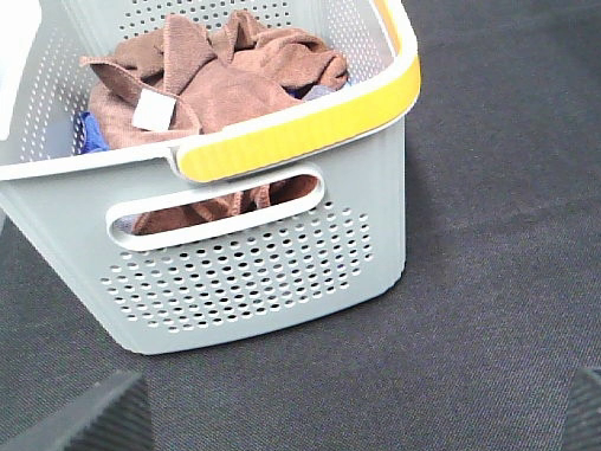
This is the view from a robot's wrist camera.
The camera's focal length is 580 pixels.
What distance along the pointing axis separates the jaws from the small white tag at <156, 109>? ~38.9 cm
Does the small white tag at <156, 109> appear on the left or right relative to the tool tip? left
